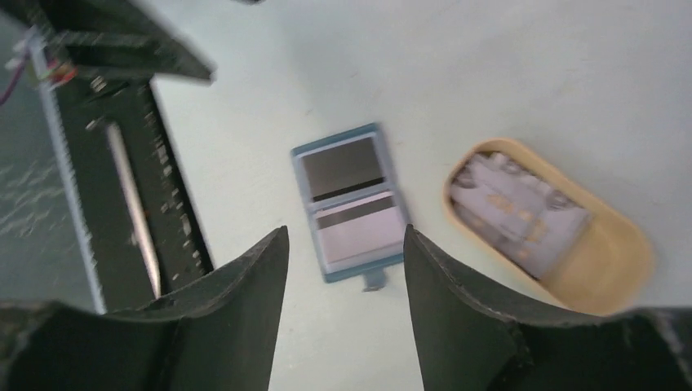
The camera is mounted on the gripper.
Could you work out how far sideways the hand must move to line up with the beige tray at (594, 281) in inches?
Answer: Right: 9.3 inches.
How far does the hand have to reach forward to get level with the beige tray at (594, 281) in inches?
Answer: 2.5 inches.
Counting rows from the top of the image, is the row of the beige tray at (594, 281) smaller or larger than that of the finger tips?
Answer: Larger.
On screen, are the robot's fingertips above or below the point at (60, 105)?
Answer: Below.
